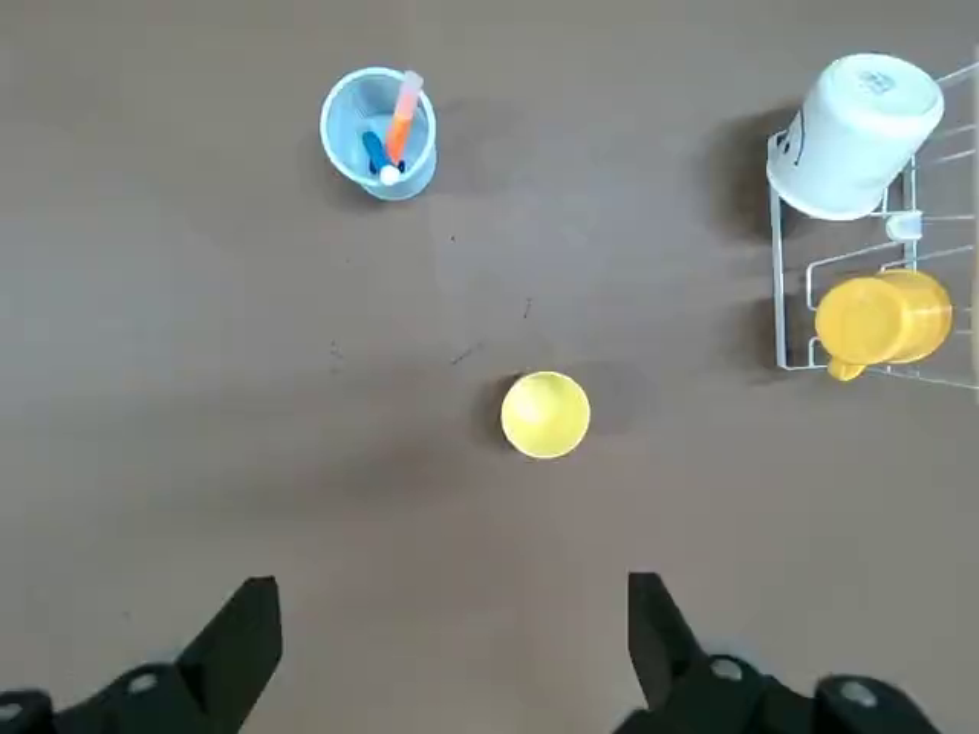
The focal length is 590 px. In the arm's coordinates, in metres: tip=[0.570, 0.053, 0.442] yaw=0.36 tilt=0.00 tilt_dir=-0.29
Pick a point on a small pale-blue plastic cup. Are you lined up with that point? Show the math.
Small pale-blue plastic cup: pixel (358, 106)
Spot straight below the gripper: (482, 373)
Gap right in the image ≈ -0.101 m
Gap up in the image ≈ 0.234 m
Image right, in the arm's axes = (cos(yaw), sin(yaw)) = (cos(0.36), sin(0.36)) = (0.936, 0.352)
Image up, in the arm's axes = (-sin(yaw), cos(yaw)) = (-0.352, 0.936)
Move = gap right * image right + gap up * image up = -0.101 * (0.936, 0.352) + 0.234 * (-0.352, 0.936) = (-0.177, 0.183) m
Goal = tip + move = (0.570, 0.053) + (-0.177, 0.183) = (0.393, 0.236) m
Length of the move = sqrt((-0.177)^2 + 0.183^2) = 0.255 m
Lined up (within 0.02 m)? 0.255 >= 0.02, so no
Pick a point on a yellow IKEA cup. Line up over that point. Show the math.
Yellow IKEA cup: pixel (892, 314)
Spot straight below the gripper: (482, 373)
Gap right in the image ≈ 0.296 m
Gap up in the image ≈ 0.060 m
Image right, in the arm's axes = (cos(yaw), sin(yaw)) = (cos(0.36), sin(0.36)) = (0.936, 0.352)
Image up, in the arm's axes = (-sin(yaw), cos(yaw)) = (-0.352, 0.936)
Move = gap right * image right + gap up * image up = 0.296 * (0.936, 0.352) + 0.060 * (-0.352, 0.936) = (0.256, 0.160) m
Goal = tip + move = (0.570, 0.053) + (0.256, 0.160) = (0.826, 0.213) m
Length of the move = sqrt(0.256^2 + 0.160^2) = 0.302 m
Lined up already (within 0.02 m)? 0.302 >= 0.02, so no
